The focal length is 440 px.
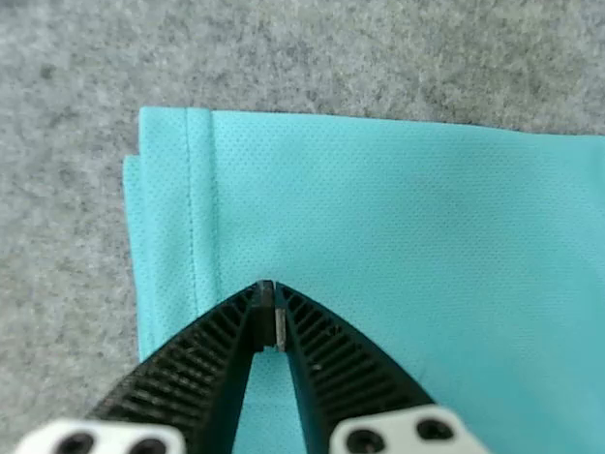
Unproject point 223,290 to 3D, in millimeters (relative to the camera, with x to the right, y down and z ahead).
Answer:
(-24, 19, 131)

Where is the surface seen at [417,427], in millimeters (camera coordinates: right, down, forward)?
(19, 34, 75)

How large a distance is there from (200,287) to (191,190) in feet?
0.095

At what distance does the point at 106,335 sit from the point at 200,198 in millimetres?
51

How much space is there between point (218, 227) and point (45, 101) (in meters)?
0.064

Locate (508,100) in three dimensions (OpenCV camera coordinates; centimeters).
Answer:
(6.8, -4.2, 14.8)

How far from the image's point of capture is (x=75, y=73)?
13.0 centimetres

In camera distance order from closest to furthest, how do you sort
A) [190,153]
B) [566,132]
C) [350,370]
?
[350,370], [190,153], [566,132]

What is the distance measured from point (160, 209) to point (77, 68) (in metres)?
0.050

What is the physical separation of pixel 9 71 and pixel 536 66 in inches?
6.57

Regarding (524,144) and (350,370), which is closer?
(350,370)

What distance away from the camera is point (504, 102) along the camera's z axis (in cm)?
14.8

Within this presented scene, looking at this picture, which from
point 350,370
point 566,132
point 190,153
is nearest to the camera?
point 350,370

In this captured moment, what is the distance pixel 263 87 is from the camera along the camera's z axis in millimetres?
137

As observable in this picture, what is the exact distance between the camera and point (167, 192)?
0.415 ft

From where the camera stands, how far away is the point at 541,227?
14.7cm

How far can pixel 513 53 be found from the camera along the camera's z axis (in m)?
0.148

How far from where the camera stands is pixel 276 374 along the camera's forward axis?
0.134 meters

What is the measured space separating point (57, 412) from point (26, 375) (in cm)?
1.5

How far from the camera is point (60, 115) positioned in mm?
130

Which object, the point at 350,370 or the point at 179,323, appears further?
the point at 179,323

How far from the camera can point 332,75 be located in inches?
5.50
